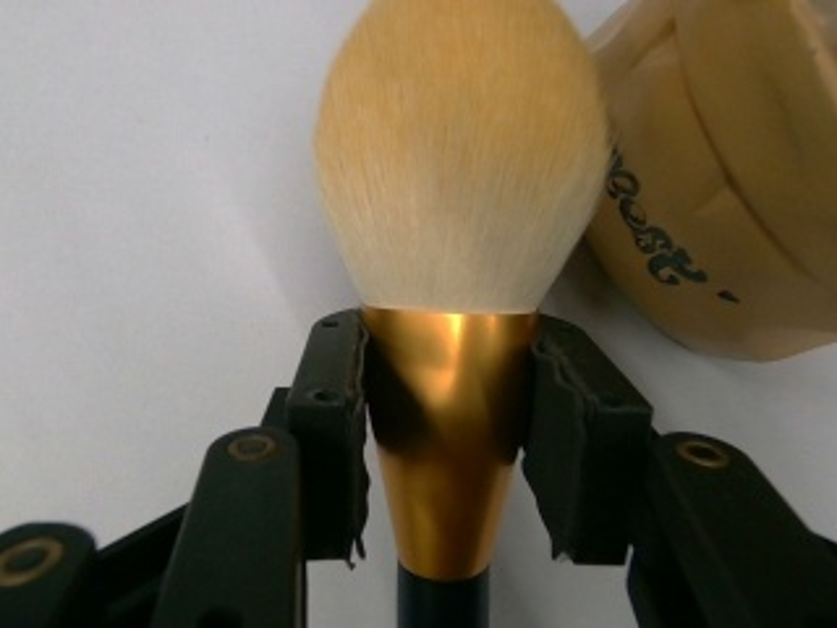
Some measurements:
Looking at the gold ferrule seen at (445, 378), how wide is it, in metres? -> 0.021 m
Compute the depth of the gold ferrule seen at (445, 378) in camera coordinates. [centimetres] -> 8.1 cm
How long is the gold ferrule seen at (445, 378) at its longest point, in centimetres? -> 4.0 cm
